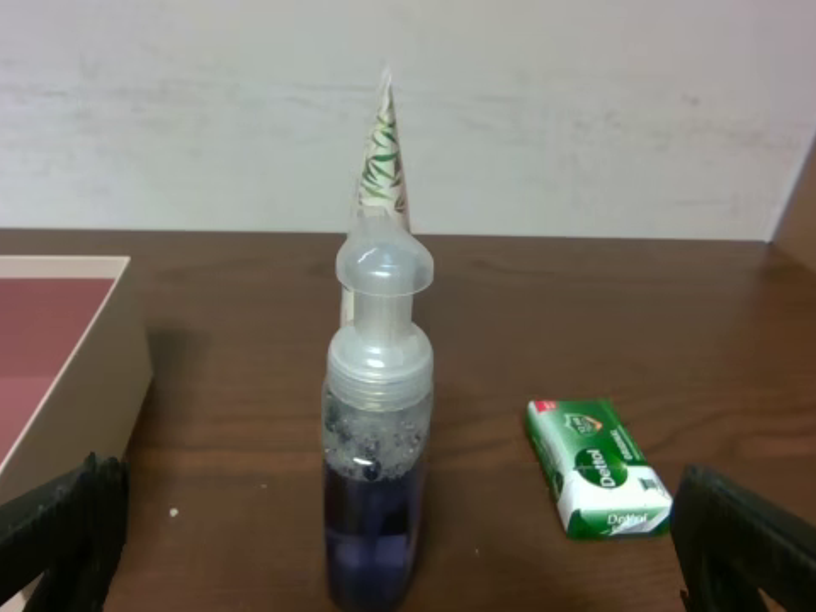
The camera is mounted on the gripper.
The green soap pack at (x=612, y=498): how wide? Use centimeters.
5.5 centimeters
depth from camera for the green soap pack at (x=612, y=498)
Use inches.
11.0 inches
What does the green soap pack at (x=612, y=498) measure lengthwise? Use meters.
0.083 meters
